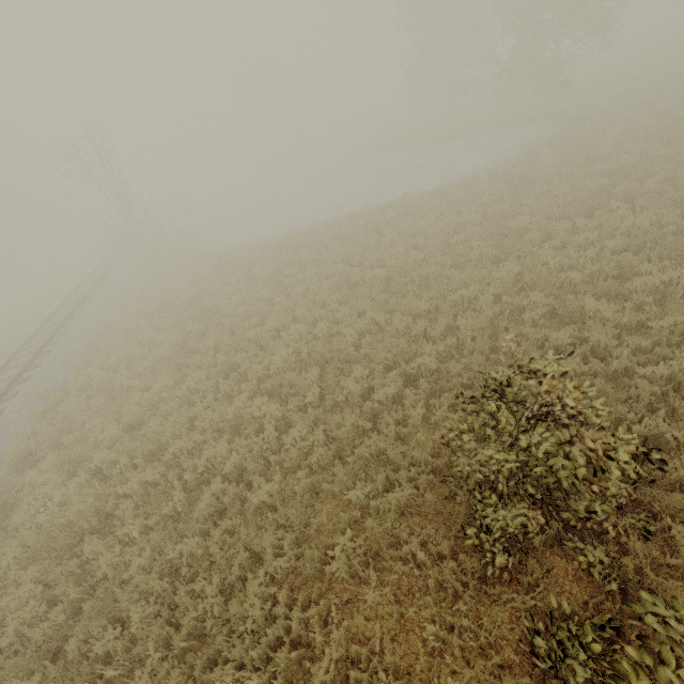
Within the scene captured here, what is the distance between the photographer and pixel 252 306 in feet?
43.9

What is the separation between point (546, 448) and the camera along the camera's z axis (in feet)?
11.7

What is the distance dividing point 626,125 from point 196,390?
69.7 ft

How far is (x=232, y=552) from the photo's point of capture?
5191 millimetres

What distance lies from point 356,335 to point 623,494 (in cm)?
627

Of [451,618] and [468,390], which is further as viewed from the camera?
[468,390]

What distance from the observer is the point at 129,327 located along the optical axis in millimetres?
14633

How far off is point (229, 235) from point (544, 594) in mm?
26043

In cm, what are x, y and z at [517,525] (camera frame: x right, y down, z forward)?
(200, 209, 389)

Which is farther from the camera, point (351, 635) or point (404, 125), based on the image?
point (404, 125)

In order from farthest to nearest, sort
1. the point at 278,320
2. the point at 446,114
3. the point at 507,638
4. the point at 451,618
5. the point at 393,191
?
the point at 446,114 → the point at 393,191 → the point at 278,320 → the point at 451,618 → the point at 507,638

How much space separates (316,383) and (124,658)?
5.44 meters

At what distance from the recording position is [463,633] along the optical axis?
409 cm

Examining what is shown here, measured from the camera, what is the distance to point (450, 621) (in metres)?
4.12

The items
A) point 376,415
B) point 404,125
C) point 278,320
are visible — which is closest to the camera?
point 376,415

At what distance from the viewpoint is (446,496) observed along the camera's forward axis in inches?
213

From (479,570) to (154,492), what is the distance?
5.75m

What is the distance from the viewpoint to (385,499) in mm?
5238

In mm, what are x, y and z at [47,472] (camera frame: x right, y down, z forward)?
(-7163, 3185, 8320)

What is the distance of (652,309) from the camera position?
6402mm

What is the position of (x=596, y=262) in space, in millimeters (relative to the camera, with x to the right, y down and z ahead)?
(6195, -1935, 8312)

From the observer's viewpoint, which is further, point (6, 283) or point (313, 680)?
point (6, 283)
